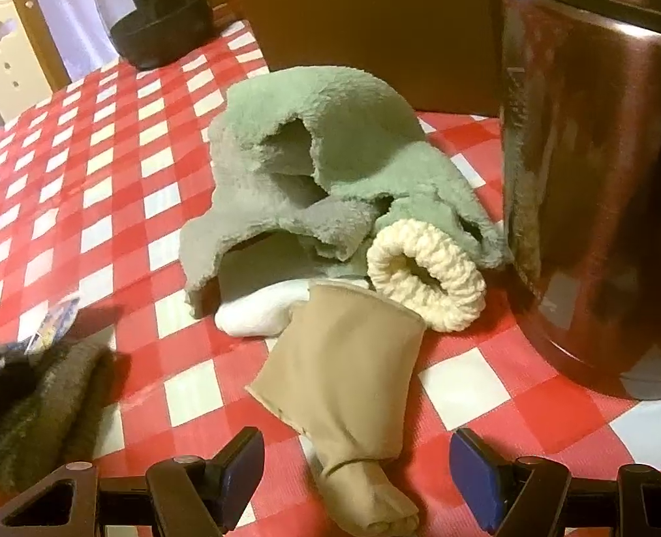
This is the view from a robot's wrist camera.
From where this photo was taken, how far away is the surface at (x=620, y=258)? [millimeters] 113
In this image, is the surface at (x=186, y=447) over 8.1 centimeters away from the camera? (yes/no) yes
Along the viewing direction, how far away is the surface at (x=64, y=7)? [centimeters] 116.7
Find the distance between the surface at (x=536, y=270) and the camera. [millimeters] 149
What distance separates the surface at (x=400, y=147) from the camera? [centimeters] 23.3
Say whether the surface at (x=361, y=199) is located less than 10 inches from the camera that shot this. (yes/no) yes
